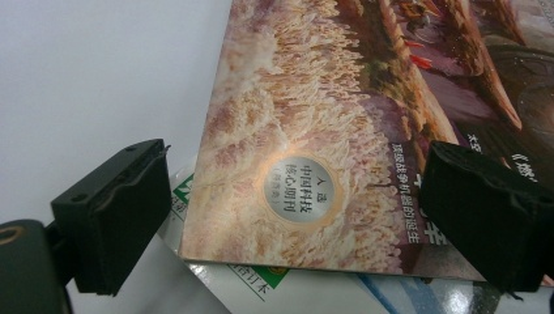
is point <390, 186> further away than 0.15 metres from cam
Return a boolean. -> false
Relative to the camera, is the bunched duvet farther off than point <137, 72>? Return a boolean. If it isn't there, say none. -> none
What depth does the camera see point <55, 148> at? Tell me briefly. -> Estimated at 0.122 metres.
Give the pixel coordinates of the silver sticker. If it isn't there, say none. -> <301, 192>
